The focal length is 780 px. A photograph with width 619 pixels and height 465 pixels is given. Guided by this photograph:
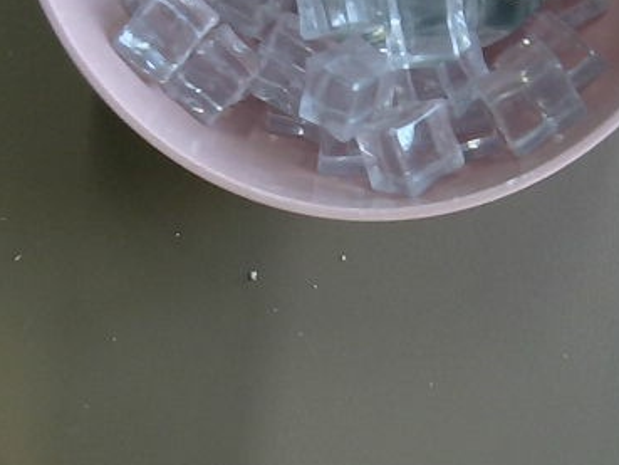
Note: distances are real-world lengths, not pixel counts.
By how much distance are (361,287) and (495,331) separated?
0.057 metres

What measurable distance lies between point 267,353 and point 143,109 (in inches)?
5.10

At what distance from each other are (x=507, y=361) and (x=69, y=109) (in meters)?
0.207

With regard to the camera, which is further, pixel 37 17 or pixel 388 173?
pixel 37 17

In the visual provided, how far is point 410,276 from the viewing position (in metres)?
0.315

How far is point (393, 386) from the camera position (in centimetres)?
31.8

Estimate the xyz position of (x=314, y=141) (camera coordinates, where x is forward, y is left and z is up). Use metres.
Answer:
(0.279, -0.002, 0.032)

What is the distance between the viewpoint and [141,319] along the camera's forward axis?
325mm

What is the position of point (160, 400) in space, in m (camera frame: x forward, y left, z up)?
(0.327, 0.063, -0.071)

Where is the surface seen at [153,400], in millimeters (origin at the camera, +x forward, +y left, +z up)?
(327, 66, -71)

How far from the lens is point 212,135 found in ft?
0.837

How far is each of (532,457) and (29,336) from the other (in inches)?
8.53

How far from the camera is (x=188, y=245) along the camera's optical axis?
32.1cm

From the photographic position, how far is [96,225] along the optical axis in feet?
1.062

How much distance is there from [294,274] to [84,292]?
3.49 inches

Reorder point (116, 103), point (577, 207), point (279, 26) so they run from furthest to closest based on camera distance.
1. point (577, 207)
2. point (279, 26)
3. point (116, 103)

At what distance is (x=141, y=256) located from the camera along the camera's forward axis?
0.323 meters

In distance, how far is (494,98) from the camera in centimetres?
23.7

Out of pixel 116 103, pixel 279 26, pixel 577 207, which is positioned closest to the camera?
pixel 116 103

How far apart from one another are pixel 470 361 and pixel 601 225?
0.247 feet

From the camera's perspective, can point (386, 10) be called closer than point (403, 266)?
Yes

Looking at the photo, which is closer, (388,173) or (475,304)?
(388,173)

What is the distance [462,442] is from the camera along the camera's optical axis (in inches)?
12.49
